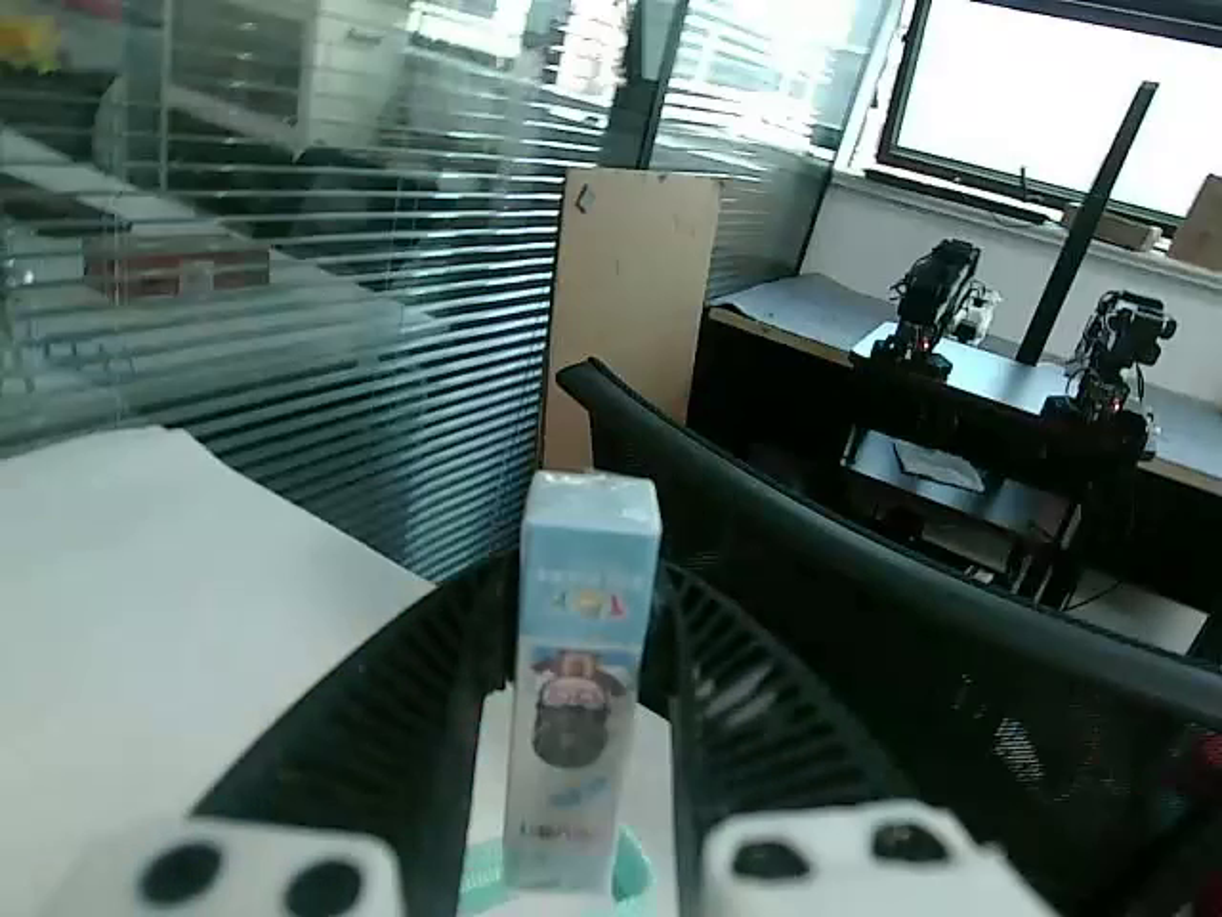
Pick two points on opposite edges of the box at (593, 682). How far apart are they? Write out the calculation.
Physical size: about 1.8 cm
Edge pixels: (517, 678), (637, 685)
Apparent size = sqrt((637 - 517)^2 + (685 - 678)^2) = 120 px
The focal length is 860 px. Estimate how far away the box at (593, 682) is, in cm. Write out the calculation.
Distance from the camera = focal length * physical size / apparent size = 860 * 1.8 / 120 = 12.9 cm
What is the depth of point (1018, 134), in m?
1.829
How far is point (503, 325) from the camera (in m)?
1.147
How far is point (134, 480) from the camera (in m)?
0.691
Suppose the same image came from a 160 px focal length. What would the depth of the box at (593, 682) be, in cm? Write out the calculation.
Distance from the camera = focal length * physical size / apparent size = 160 * 1.8 / 120 = 2.4 cm
